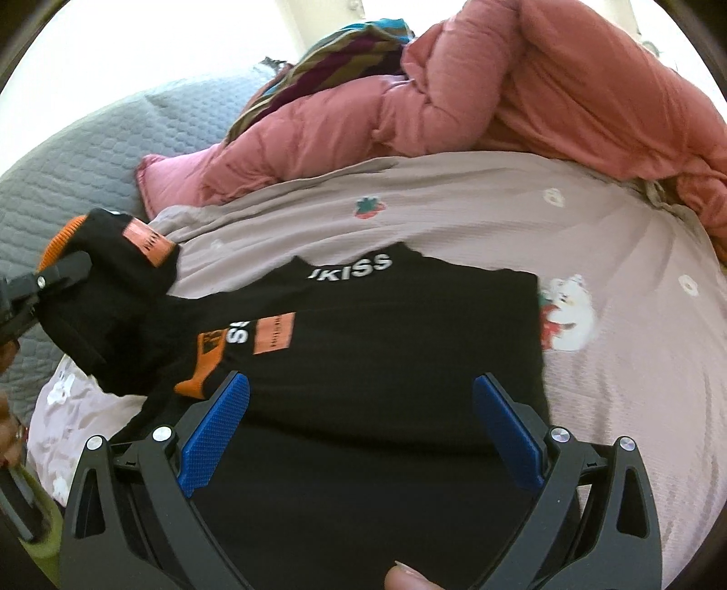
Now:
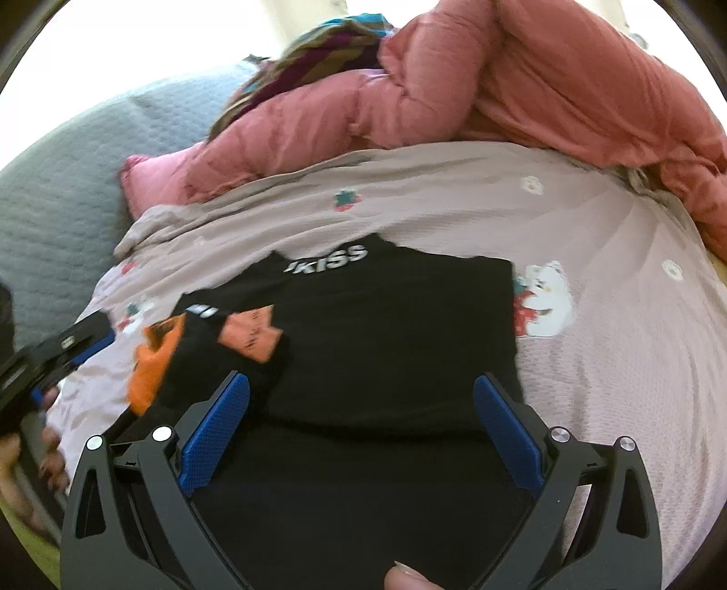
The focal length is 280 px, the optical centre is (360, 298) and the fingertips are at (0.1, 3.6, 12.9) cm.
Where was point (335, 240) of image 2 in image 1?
[359, 248]
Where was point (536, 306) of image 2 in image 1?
[560, 320]
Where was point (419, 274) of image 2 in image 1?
[443, 285]
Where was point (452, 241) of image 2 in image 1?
[478, 252]
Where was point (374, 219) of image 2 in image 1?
[399, 228]
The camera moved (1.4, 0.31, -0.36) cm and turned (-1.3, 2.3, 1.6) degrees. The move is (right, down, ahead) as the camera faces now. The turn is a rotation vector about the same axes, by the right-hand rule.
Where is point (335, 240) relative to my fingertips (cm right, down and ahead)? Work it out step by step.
In image 1: (359, 248)
Lens distortion: too large to triangulate
Estimated depth ≈ 34.3 cm
Right of the camera ≈ -3.2 cm
Down from the camera ≈ -7.3 cm
From the fingertips = (right, down, depth) − fingertips = (-3.2, -7.3, 34.3) − (0.1, 3.6, 12.9) = (-3.3, -10.9, 21.4) cm
Between the fingers? no
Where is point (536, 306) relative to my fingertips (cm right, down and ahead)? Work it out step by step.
In image 1: (560, 320)
Lens distortion: too large to triangulate
Estimated depth ≈ 21.2 cm
Right of the camera ≈ 15.5 cm
Down from the camera ≈ 0.7 cm
From the fingertips = (right, down, depth) − fingertips = (15.5, 0.7, 21.2) − (0.1, 3.6, 12.9) = (15.4, -2.9, 8.3) cm
Between the fingers? no
